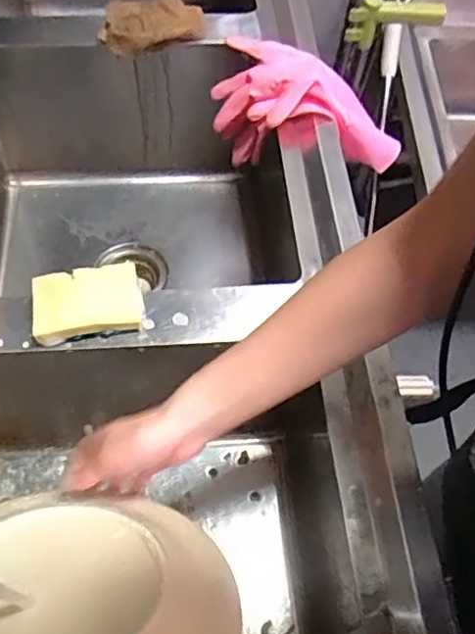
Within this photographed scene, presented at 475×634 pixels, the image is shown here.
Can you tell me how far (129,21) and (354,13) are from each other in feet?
1.098

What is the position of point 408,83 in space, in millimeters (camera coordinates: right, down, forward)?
(311, -423, 1137)

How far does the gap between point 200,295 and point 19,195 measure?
525 mm

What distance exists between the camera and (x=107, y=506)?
0.506 metres

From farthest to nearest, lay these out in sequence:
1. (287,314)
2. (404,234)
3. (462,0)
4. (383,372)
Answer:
(462,0) → (383,372) → (287,314) → (404,234)

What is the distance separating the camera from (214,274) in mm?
1015

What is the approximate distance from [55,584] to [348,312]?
282 millimetres

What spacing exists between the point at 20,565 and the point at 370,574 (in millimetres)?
280

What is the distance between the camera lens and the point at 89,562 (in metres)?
0.439

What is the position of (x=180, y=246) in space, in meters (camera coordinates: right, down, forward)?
(-0.093, -0.114, 1.003)

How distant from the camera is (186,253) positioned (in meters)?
1.007

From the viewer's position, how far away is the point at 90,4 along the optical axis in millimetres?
1390

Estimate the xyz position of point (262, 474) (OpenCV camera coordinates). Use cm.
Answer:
(3.4, 20.9, 80.6)

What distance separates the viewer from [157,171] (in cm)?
106.5

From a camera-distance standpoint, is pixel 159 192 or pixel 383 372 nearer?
pixel 383 372

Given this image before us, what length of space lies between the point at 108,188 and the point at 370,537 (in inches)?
29.23

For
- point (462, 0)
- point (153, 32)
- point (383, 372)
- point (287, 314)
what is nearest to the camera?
point (287, 314)

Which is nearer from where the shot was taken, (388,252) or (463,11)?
(388,252)

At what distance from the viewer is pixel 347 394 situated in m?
0.589

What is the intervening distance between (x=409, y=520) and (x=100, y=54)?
2.457ft

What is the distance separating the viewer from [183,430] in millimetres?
470

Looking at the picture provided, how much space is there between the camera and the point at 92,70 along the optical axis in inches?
36.07
